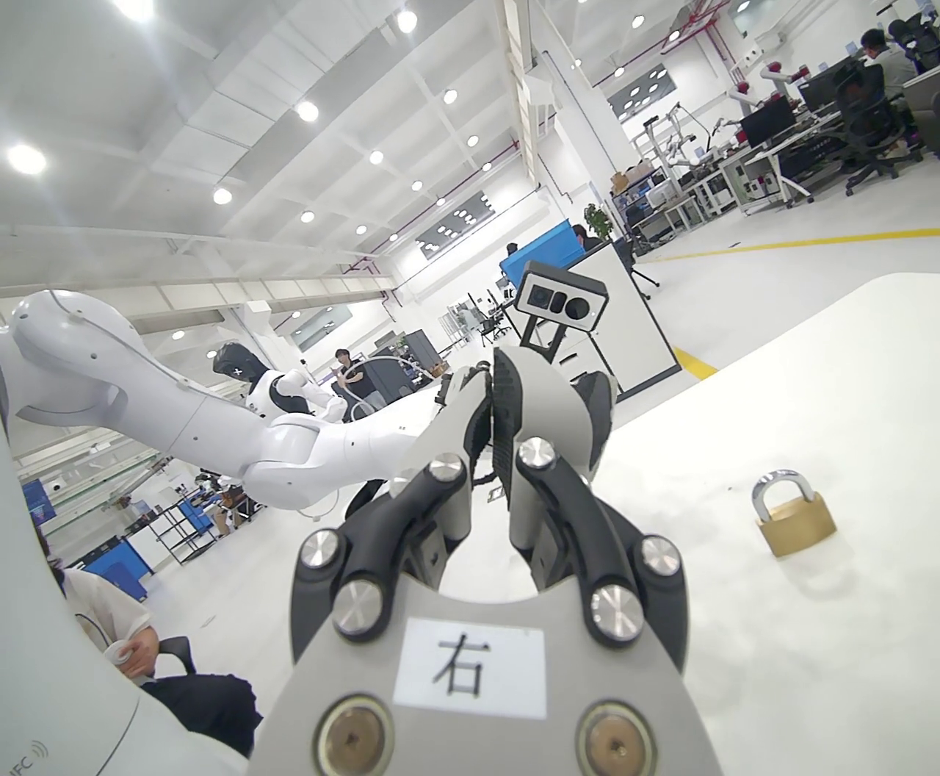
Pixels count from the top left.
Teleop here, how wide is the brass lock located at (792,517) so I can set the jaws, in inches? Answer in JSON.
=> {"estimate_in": 1.8}
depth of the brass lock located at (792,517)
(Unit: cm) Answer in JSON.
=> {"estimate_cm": 22.1}
